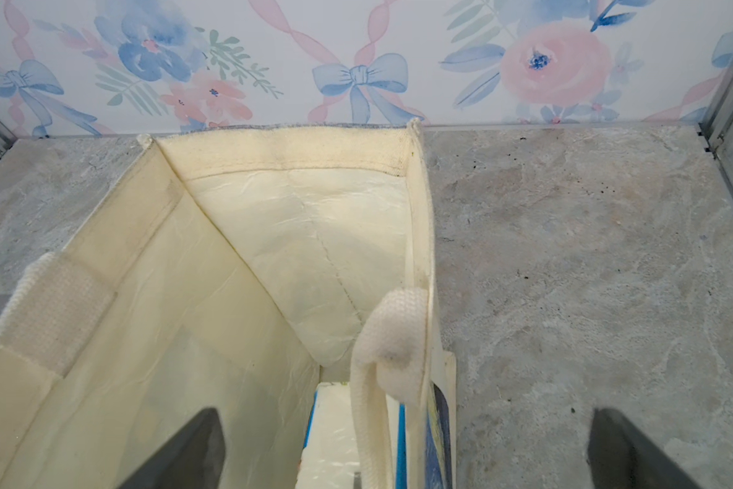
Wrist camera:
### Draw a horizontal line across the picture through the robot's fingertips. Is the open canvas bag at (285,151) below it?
no

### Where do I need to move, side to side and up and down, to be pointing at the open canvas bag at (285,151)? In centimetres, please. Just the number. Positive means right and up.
[-7.2, 0.7]

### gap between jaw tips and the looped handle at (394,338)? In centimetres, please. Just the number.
5.1

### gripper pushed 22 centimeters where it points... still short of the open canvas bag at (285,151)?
no

